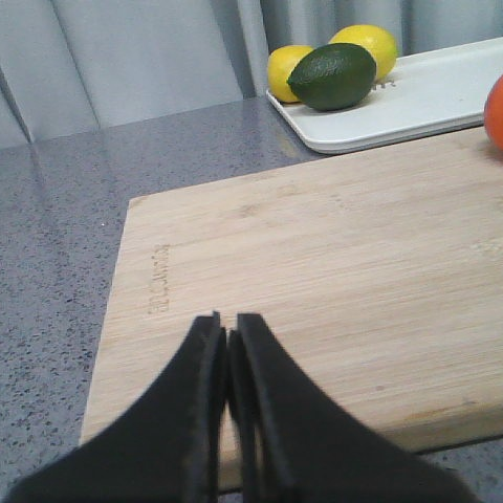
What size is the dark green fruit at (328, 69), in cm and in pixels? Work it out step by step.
True size ≈ 6.7 cm
Endpoints: (311, 52), (359, 100)
Size in the image = √((359 - 311)² + (100 - 52)²) = 68 px
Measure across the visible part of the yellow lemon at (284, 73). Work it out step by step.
True size ≈ 5.8 cm
Endpoints: (278, 99), (292, 45)
Size in the image = √((292 - 278)² + (99 - 45)²) = 56 px
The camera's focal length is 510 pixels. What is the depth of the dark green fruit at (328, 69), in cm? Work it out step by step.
Depth = focal length · true size / size in the image = 510 · 6.7 / 68 = 50.2 cm
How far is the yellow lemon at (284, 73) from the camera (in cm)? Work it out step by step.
Depth = focal length · true size / size in the image = 510 · 5.8 / 56 = 52.8 cm
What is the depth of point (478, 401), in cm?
16.1
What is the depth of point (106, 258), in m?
0.331
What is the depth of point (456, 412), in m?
0.160
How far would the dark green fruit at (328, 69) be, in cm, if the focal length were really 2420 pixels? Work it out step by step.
Depth = focal length · true size / size in the image = 2420 · 6.7 / 68 = 238.4 cm
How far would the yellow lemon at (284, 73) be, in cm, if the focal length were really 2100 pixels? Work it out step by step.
Depth = focal length · true size / size in the image = 2100 · 5.8 / 56 = 217.5 cm
